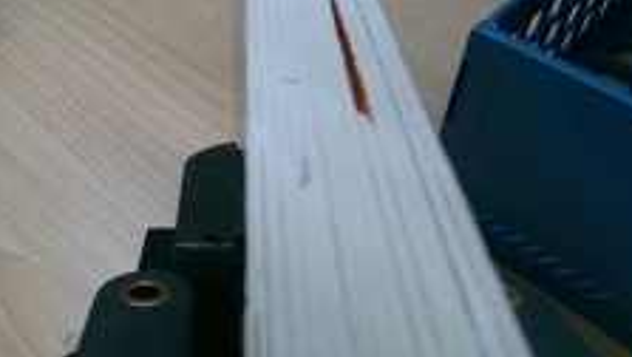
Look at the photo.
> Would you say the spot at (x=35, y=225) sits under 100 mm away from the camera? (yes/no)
no
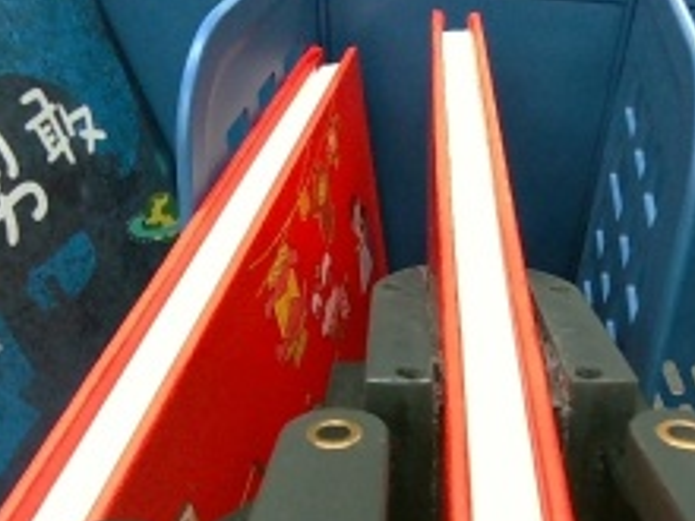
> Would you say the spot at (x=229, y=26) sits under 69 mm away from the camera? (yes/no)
no
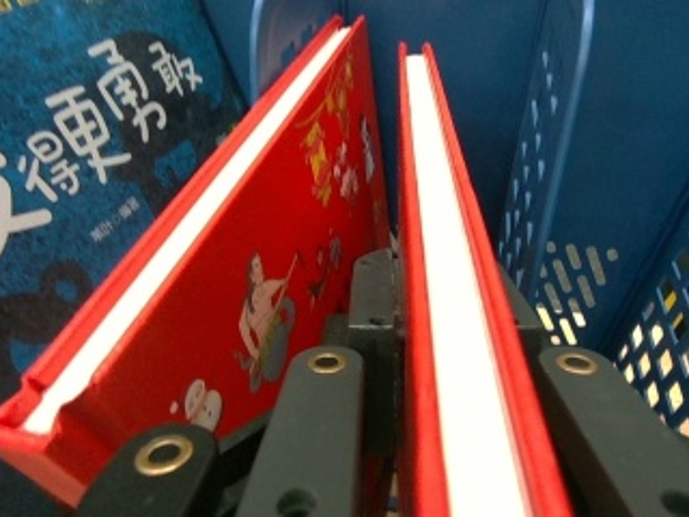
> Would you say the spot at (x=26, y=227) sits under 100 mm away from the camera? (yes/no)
no
